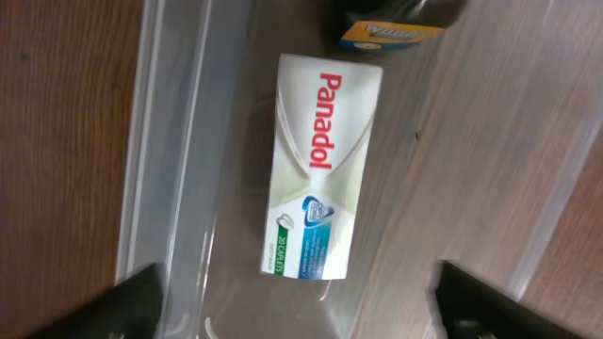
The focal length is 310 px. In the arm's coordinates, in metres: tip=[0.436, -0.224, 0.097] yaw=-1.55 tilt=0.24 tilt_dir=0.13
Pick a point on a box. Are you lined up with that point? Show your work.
Box: pixel (320, 169)
Spot straight below the gripper: (304, 203)
Error right in the image: about 0.008 m
Error up in the image: about 0.019 m
Image right, in the arm's axes = (cos(yaw), sin(yaw)) = (cos(-1.55), sin(-1.55)) = (0.021, -1.000)
Image up, in the arm's axes = (-sin(yaw), cos(yaw)) = (1.000, 0.021)
Move = error right * image right + error up * image up = 0.008 * (0.021, -1.000) + 0.019 * (1.000, 0.021) = (0.019, -0.008) m
Target = tip + move = (0.436, -0.224) + (0.019, -0.008) = (0.455, -0.232) m
Distance to move = sqrt(0.019^2 + (-0.008)^2) = 0.021 m
Lined up (within 0.02 m)? 0.021 >= 0.02, so no
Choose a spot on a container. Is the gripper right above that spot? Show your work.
Container: pixel (171, 141)
Spot straight below the gripper: (304, 203)
Error right in the image: about -0.084 m
Error up in the image: about 0.029 m
Image right, in the arm's axes = (cos(yaw), sin(yaw)) = (cos(-1.55), sin(-1.55)) = (0.021, -1.000)
Image up, in the arm's axes = (-sin(yaw), cos(yaw)) = (1.000, 0.021)
Move = error right * image right + error up * image up = -0.084 * (0.021, -1.000) + 0.029 * (1.000, 0.021) = (0.027, 0.085) m
Target = tip + move = (0.436, -0.224) + (0.027, 0.085) = (0.463, -0.139) m
Distance to move = sqrt(0.027^2 + 0.085^2) = 0.089 m
Lined up (within 0.02 m)? 0.089 >= 0.02, so no
